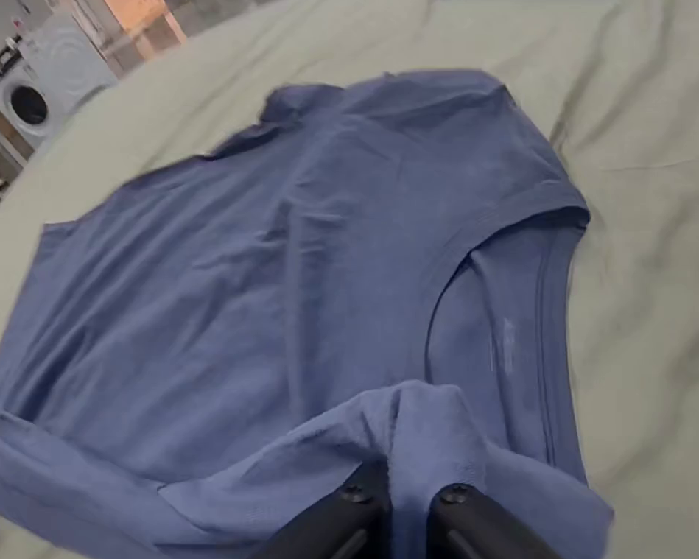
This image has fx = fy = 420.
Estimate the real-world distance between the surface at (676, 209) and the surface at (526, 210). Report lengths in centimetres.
10.2 centimetres
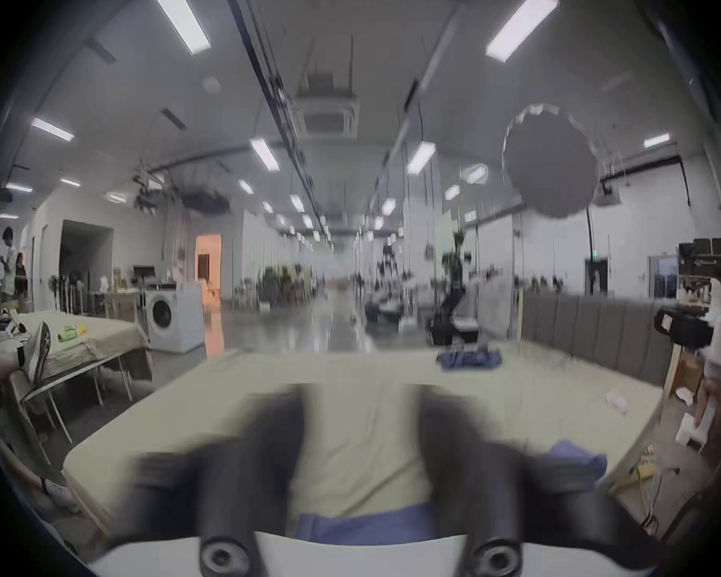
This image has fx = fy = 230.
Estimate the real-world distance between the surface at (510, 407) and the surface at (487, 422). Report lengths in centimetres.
13.6 centimetres
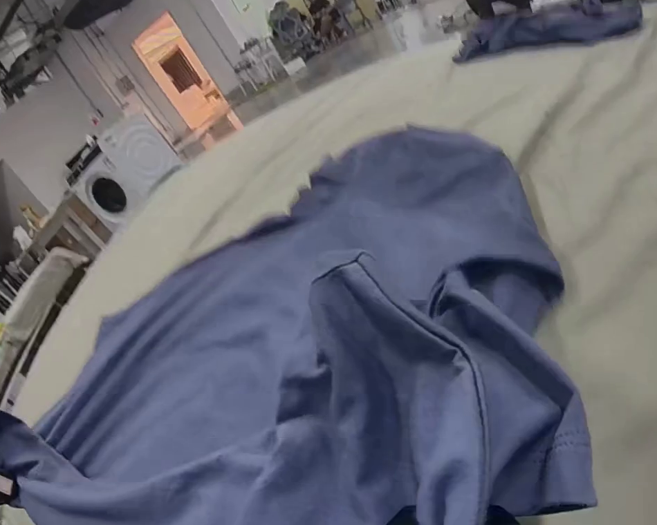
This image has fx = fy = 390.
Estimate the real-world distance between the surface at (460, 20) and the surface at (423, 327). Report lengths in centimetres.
445.6 centimetres
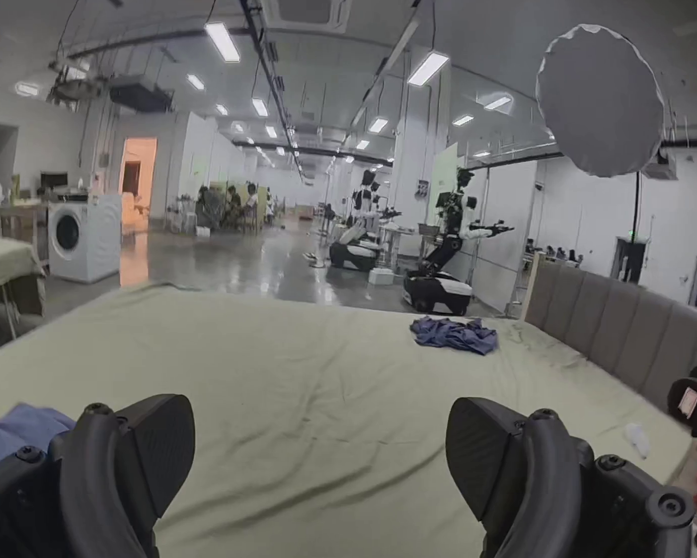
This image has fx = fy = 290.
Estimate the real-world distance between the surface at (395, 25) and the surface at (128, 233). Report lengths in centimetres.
733.5 centimetres
